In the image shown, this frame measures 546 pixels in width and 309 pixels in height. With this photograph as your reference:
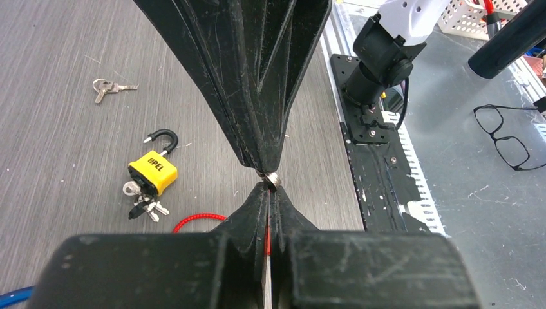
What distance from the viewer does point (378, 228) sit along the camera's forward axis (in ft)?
1.28

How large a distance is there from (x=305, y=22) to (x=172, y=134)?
0.30 m

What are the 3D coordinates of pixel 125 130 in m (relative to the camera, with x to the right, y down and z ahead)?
(-0.199, -0.033, 0.373)

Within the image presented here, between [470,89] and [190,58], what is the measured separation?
27.39 inches

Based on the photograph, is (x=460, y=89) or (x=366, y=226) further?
(x=460, y=89)

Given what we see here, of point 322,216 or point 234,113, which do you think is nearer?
point 234,113

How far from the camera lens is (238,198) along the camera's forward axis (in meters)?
0.36

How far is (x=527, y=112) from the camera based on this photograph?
608 mm

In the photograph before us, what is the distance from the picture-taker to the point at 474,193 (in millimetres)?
458

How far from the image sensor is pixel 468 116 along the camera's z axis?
1.819ft

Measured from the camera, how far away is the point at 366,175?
429 mm

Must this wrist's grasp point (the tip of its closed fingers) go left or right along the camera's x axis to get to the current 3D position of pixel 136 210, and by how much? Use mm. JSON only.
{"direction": "left", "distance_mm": 144}

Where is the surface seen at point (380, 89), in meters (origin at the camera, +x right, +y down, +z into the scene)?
(0.174, -0.106, 0.449)

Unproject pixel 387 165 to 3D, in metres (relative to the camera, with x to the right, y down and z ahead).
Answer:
(0.183, 0.017, 0.445)

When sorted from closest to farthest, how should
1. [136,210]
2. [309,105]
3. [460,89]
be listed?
[136,210] < [309,105] < [460,89]

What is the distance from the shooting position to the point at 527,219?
0.46 m

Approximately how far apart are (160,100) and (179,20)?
0.35m

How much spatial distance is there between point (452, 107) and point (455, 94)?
44mm

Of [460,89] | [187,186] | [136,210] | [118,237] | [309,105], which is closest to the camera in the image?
[118,237]

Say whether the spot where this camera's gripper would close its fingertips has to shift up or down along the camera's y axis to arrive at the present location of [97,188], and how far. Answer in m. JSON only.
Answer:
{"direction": "down", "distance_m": 0.022}

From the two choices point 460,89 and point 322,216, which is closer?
point 322,216

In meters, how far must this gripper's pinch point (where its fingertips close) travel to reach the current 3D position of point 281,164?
0.26

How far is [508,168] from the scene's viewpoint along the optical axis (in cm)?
50.7

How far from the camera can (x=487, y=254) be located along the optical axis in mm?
406

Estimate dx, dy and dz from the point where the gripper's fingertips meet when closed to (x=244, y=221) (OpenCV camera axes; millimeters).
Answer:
(-6, 4, -58)

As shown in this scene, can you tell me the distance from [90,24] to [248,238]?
526 millimetres

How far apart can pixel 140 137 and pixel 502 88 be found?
2.499ft
